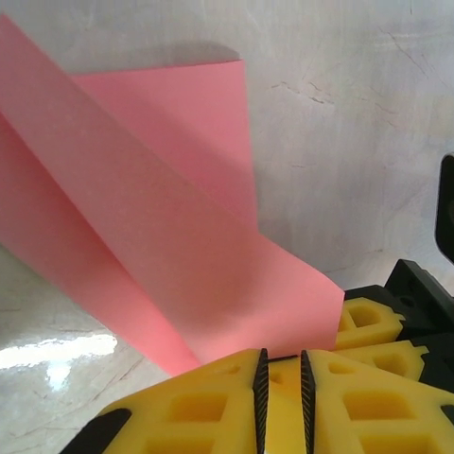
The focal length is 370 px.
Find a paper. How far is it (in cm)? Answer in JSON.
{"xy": [154, 218], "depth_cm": 10.1}
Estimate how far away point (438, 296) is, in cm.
15.3
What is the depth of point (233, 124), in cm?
11.8
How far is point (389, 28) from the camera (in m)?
0.175
